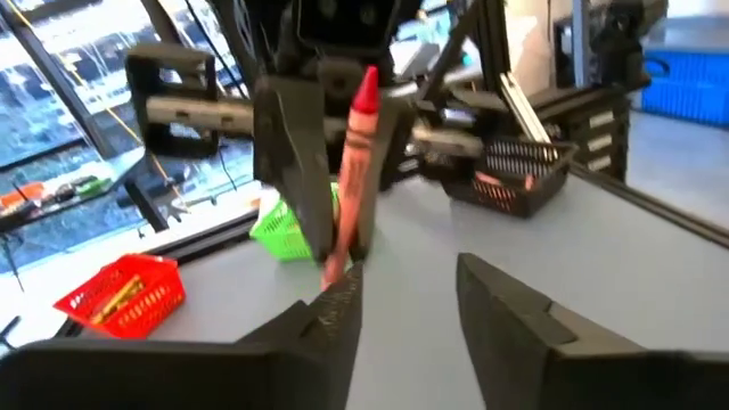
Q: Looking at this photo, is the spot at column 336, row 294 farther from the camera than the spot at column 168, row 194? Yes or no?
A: No
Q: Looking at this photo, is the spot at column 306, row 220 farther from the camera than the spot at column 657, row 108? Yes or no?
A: No
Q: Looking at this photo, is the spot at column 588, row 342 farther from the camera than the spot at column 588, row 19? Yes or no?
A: No
